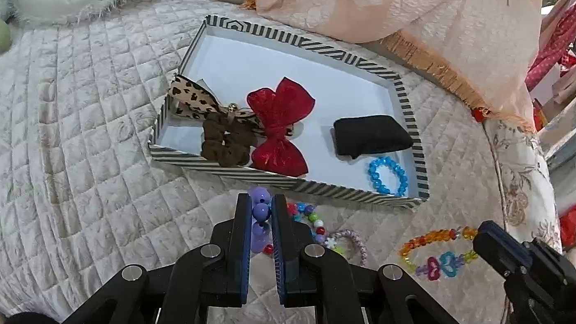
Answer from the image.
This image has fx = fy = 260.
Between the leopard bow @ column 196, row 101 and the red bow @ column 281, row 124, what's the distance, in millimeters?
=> roughly 92 mm
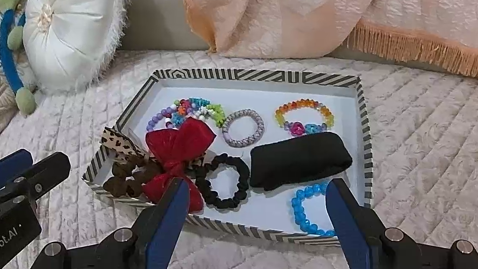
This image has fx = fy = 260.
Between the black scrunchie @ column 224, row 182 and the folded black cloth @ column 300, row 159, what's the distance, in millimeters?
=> roughly 90 mm
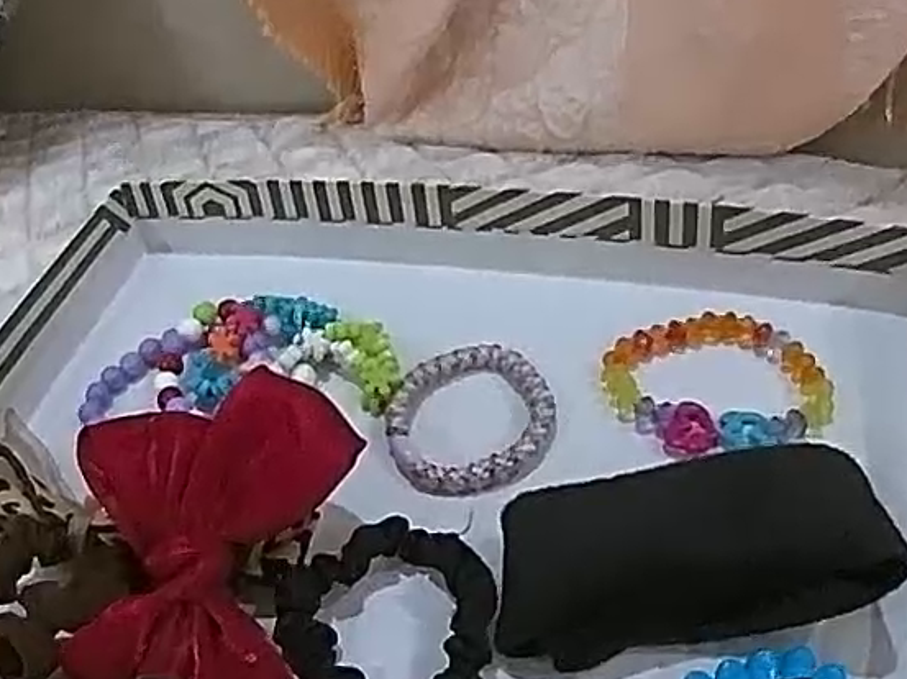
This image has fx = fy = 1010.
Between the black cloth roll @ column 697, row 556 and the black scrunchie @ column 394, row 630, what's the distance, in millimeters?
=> roughly 88 mm
